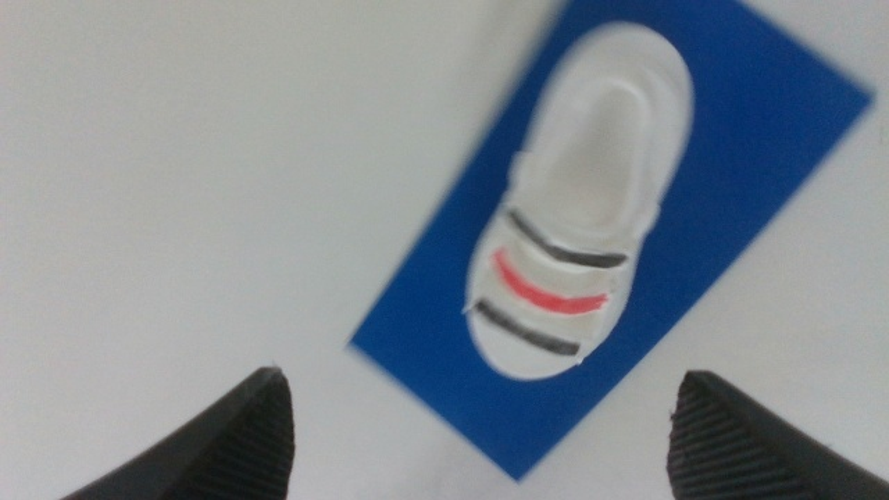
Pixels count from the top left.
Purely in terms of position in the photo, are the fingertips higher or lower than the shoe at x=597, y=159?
In the photo, the fingertips appear lower than the shoe at x=597, y=159.
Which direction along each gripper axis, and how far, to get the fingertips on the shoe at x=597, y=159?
Along the gripper's own axes, the shoe at x=597, y=159 is offset from the fingertips by 50 mm to the right, 21 mm up and 130 mm forward.
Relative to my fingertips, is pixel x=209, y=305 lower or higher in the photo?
In the photo, pixel x=209, y=305 appears higher than the fingertips.
